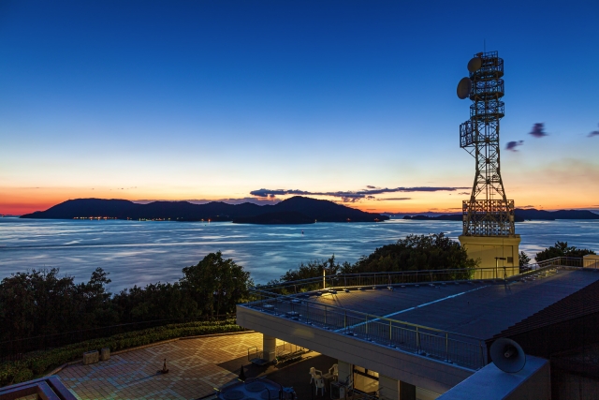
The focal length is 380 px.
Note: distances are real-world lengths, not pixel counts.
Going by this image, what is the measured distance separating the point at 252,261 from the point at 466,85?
51642 mm

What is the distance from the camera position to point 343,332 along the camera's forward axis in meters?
9.24

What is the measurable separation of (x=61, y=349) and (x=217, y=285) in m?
6.84

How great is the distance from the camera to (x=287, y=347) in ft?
44.9

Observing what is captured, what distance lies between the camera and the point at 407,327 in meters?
9.46

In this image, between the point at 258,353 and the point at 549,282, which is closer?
the point at 258,353

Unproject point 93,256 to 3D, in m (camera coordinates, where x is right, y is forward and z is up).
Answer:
(-40.34, 74.56, -10.98)

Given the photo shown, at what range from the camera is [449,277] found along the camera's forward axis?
1903 cm

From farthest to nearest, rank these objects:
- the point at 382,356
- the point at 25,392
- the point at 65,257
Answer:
the point at 65,257
the point at 382,356
the point at 25,392

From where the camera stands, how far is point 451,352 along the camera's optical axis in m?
7.80

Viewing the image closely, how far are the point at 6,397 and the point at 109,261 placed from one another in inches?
2820

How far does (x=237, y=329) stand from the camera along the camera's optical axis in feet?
54.7

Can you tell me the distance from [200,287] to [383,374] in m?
12.1

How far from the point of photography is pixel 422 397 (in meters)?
8.51

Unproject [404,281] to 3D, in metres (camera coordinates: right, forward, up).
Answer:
(5.42, 19.62, -4.19)

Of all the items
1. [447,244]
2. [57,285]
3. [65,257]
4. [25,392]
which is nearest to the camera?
[25,392]

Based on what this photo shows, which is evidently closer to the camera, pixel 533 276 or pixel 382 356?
pixel 382 356

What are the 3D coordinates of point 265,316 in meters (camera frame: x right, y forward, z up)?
(-0.99, 11.05, -3.36)

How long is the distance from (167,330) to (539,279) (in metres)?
16.1

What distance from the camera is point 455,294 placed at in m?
13.7

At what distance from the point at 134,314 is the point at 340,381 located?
1035 cm

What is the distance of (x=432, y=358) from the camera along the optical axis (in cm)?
748

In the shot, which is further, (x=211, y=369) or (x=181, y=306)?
(x=181, y=306)
